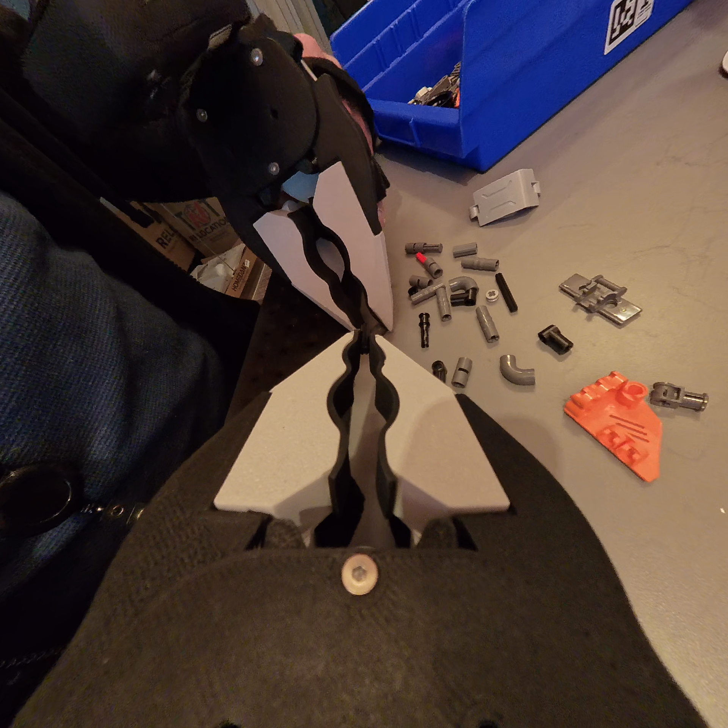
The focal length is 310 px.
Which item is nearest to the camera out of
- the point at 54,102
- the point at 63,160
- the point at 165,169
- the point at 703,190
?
the point at 54,102

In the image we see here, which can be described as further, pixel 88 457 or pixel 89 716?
pixel 88 457

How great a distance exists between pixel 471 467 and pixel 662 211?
7.94 inches

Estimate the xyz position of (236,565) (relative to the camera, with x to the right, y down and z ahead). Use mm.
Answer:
(-21, 33, 50)

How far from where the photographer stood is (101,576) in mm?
186

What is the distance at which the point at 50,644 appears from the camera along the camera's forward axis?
0.173 m

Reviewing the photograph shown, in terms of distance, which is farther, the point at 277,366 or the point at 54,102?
the point at 277,366

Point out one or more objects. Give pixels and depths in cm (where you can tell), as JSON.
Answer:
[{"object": "worktop", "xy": [630, 220], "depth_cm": 17.5}, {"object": "black pin", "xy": [364, 342]}]

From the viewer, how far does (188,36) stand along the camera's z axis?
0.094m

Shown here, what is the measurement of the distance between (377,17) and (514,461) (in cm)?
44.3

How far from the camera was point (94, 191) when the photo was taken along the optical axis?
256 millimetres

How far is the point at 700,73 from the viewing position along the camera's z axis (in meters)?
0.202

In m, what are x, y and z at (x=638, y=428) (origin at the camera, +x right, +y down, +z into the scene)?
(0.113, 0.027, 0.125)

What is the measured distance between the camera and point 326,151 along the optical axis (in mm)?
155

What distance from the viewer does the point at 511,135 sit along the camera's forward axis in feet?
0.791

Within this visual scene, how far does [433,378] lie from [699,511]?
107 millimetres

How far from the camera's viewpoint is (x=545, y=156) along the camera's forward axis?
0.760 feet

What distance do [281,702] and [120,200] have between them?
0.378 m
